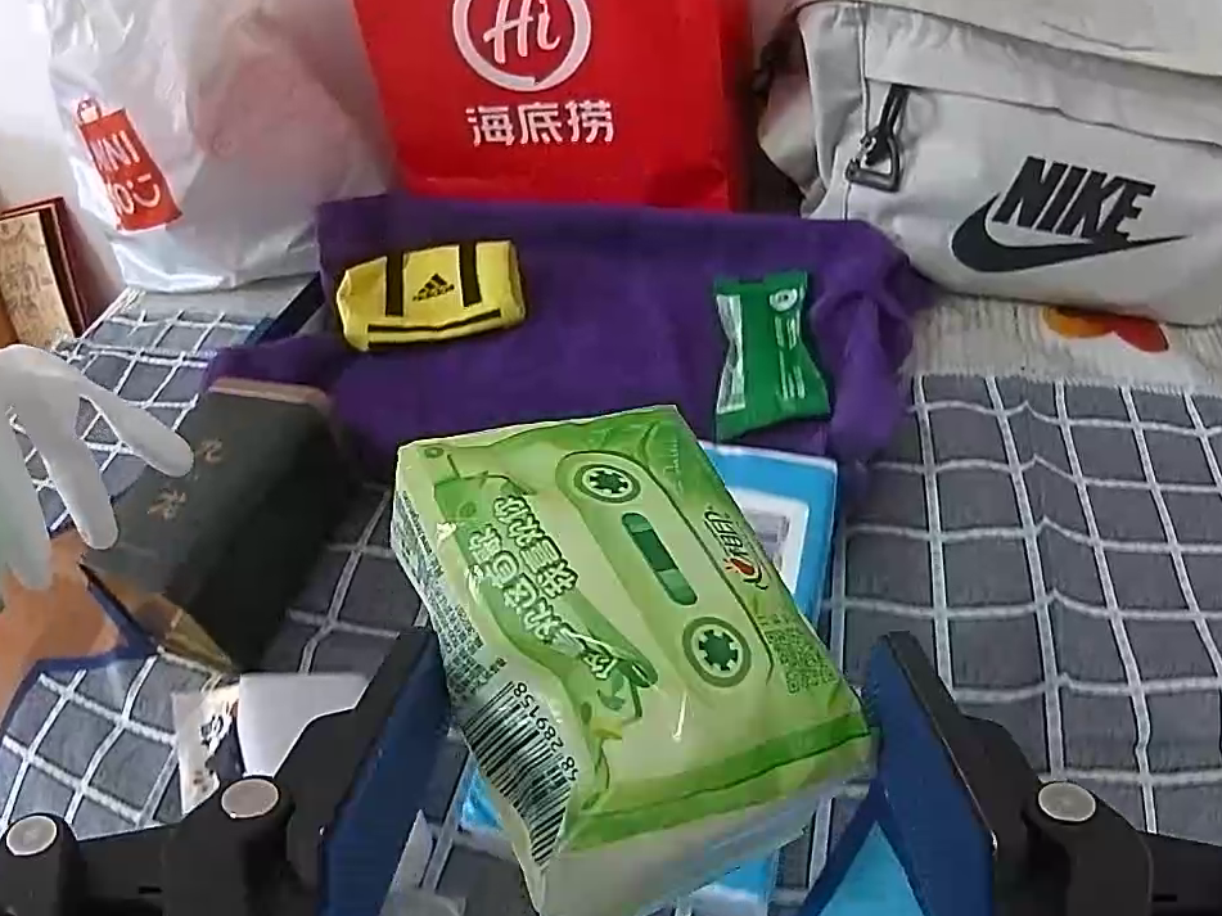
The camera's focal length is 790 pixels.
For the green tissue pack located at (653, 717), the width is 5 centimeters.
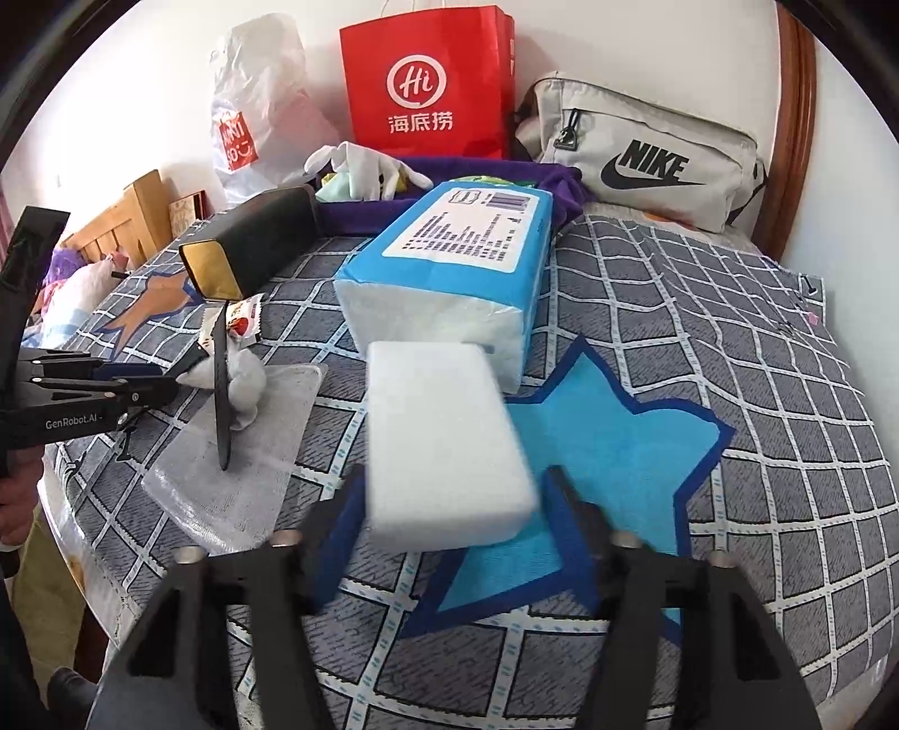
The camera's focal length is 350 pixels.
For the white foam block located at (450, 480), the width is 5 centimeters.
